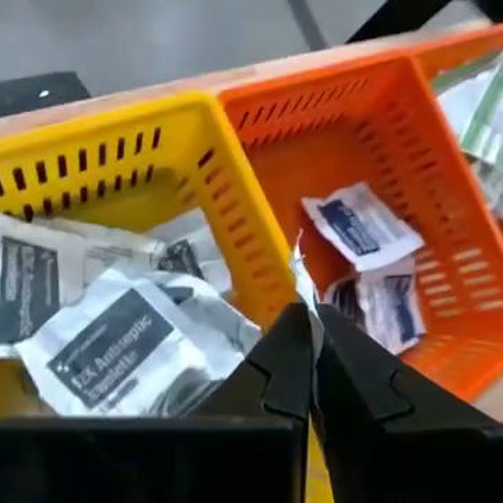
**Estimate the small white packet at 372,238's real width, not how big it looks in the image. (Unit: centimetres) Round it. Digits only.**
5

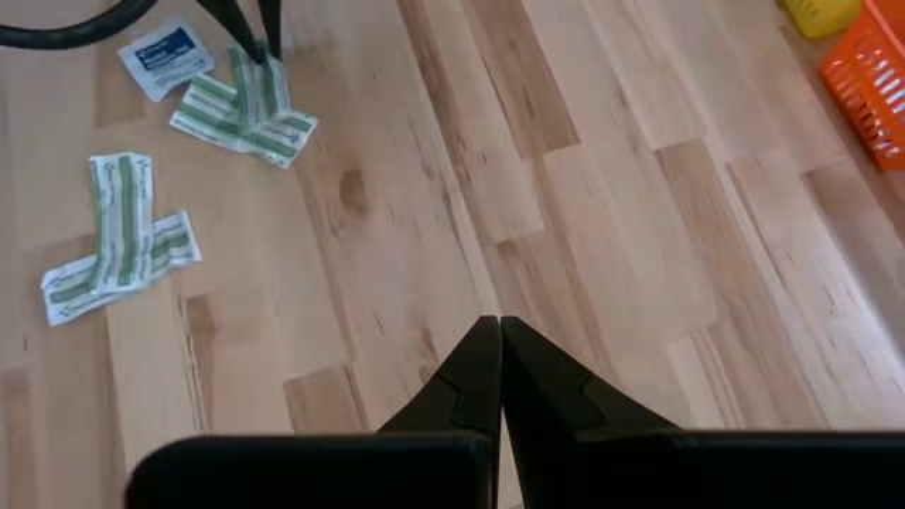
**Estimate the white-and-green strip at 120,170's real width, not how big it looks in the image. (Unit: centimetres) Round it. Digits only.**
3

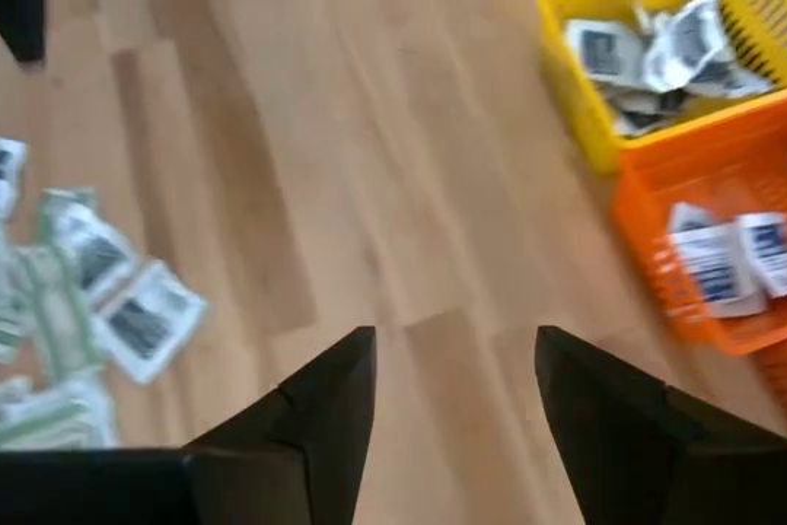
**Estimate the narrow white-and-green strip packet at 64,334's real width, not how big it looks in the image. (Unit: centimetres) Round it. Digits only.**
3

